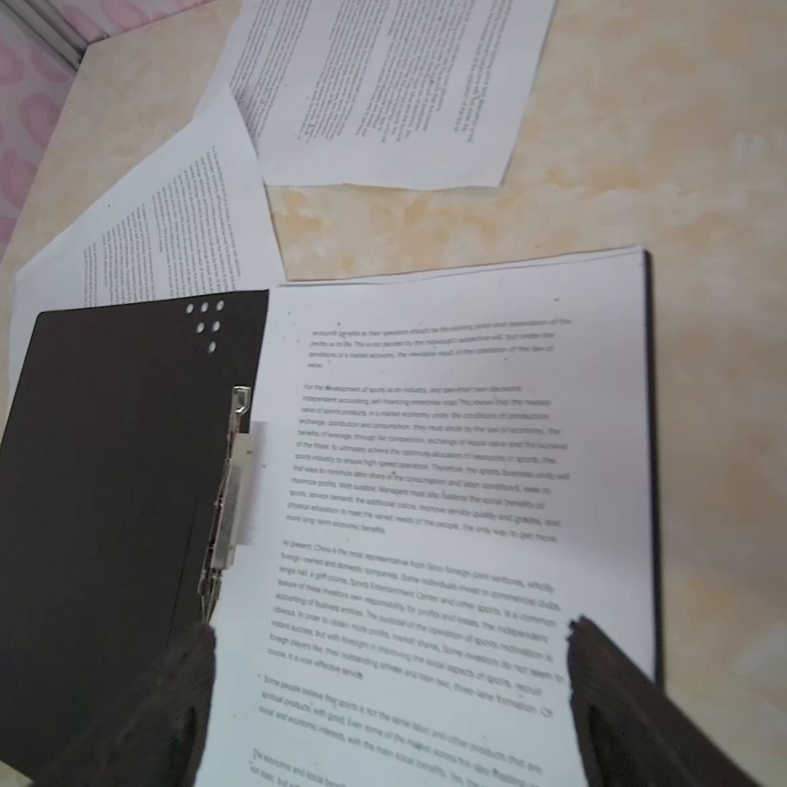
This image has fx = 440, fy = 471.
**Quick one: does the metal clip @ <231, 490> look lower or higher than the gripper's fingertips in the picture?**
Higher.

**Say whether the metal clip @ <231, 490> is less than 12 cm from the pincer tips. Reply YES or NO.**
NO.

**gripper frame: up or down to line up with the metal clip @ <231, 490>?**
Down.

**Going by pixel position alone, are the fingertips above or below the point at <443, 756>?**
Above.

